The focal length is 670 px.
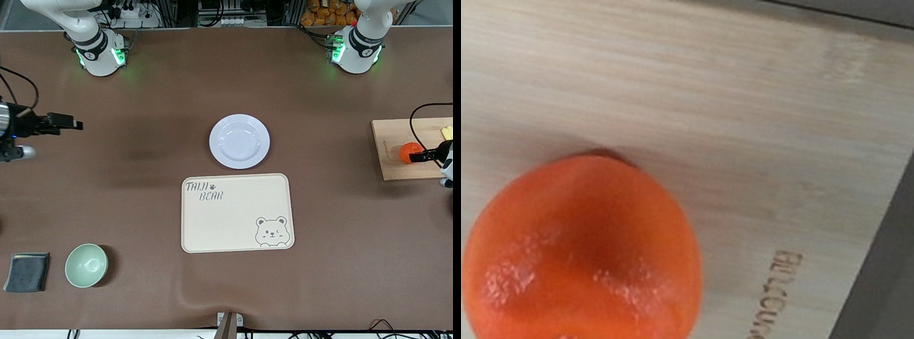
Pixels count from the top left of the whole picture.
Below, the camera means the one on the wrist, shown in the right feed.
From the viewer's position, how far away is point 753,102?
0.214 meters

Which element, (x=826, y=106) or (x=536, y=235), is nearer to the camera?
(x=536, y=235)

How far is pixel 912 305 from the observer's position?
0.280m

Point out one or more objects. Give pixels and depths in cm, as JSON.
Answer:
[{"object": "orange", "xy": [581, 275], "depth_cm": 18.6}]

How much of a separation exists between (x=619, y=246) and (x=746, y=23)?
0.075 metres

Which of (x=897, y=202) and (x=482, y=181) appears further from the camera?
(x=897, y=202)

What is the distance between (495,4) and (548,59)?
2.4 centimetres

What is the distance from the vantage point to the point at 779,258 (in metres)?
0.249

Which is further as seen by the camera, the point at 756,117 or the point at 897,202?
the point at 897,202

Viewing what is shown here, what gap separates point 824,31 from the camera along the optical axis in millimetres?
201

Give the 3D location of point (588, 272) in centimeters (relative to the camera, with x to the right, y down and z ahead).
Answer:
(-2.8, 2.8, 18.6)

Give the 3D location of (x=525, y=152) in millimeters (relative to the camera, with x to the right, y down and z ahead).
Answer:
(-55, -6, 224)

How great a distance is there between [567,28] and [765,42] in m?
0.060

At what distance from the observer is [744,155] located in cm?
22.5

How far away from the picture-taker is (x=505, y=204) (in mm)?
201

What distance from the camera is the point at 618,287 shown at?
0.618 feet

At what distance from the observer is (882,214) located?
9.38 inches

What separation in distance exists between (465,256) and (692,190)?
0.078m
